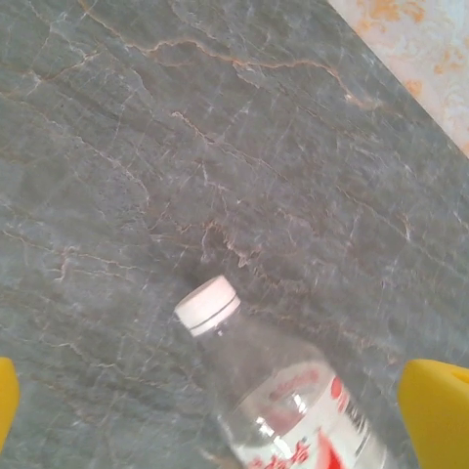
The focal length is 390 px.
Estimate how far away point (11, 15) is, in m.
0.248
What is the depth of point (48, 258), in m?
0.221
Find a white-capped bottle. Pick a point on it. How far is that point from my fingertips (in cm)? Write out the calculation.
Where the fingertips would meet: at (207, 377), depth ≈ 9.4 cm
White-capped bottle: at (286, 412), depth ≈ 17.5 cm
Ahead = object depth - fingertip depth = 17.5 - 9.4 = 8.1 cm
Right of the fingertips ≈ 3.7 cm
Down from the fingertips ≈ 4.6 cm
Straight-line distance = √(ahead² + right² + down²) = √(8.1² + 3.7² + 4.6²) = 10.0 cm
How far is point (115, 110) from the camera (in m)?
0.252
